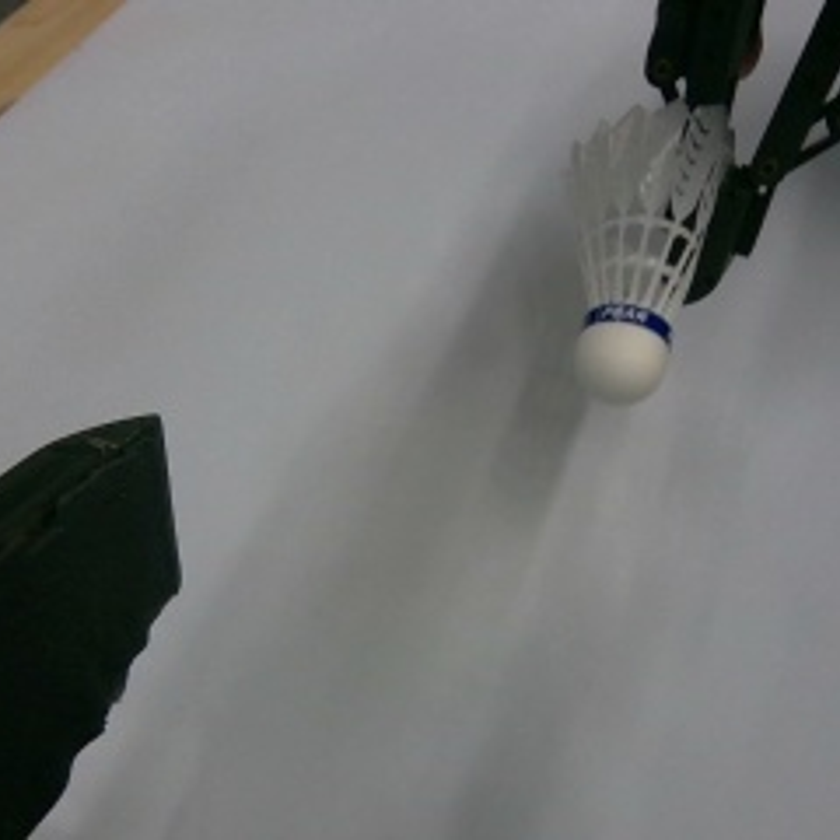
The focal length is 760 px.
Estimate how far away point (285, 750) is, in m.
0.235
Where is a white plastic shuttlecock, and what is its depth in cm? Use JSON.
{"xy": [652, 159], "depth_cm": 21.3}
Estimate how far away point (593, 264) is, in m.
0.220
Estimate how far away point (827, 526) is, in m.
0.268
